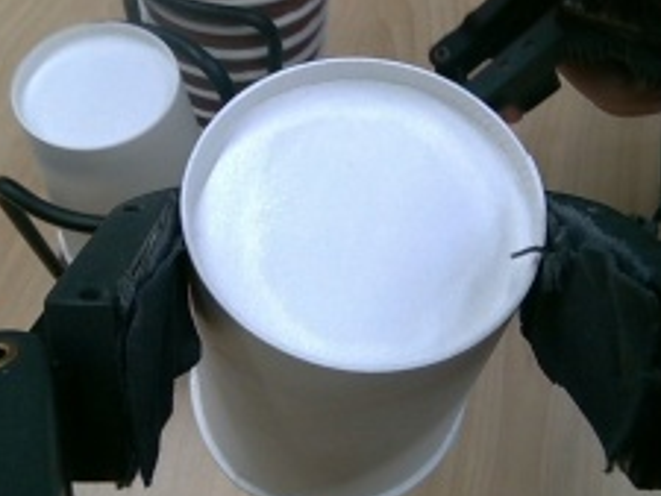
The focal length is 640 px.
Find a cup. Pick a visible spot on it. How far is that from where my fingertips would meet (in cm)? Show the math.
Where the fingertips would meet: pixel (350, 240), depth ≈ 11.2 cm
Cup: pixel (365, 195), depth ≈ 10.2 cm
Forward = object depth − fingertip depth = 10.2 − 11.2 = -1.0 cm
Right of the fingertips ≈ 0.2 cm
Down from the fingertips ≈ -0.7 cm
Distance = √(forward² + right² + down²) = √((-1.0)² + 0.2² + (-0.7)²) = 1.2 cm
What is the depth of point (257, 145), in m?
0.108
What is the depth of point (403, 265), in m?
0.095
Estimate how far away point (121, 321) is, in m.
0.073
